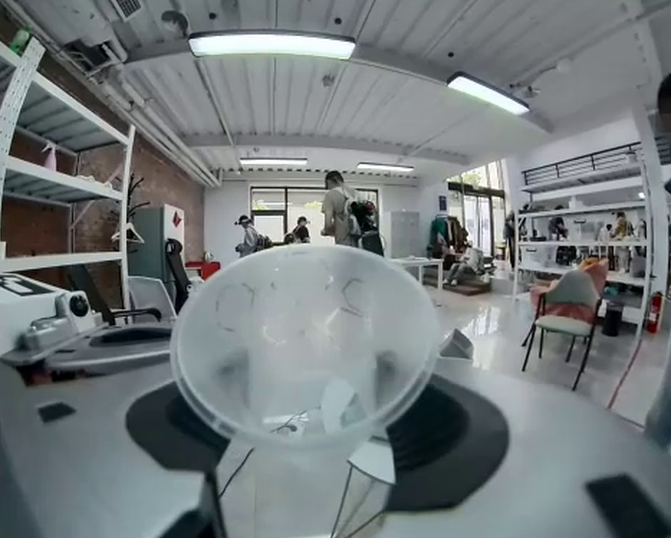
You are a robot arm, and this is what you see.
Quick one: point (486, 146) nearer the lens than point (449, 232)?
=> Yes
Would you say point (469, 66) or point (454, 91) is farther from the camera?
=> Point (454, 91)
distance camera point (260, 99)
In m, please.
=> 2.13 m
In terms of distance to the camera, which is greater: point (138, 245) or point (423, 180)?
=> Point (423, 180)
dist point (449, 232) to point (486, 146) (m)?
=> 2.74 m
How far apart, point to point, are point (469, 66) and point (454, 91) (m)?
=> 0.47 m
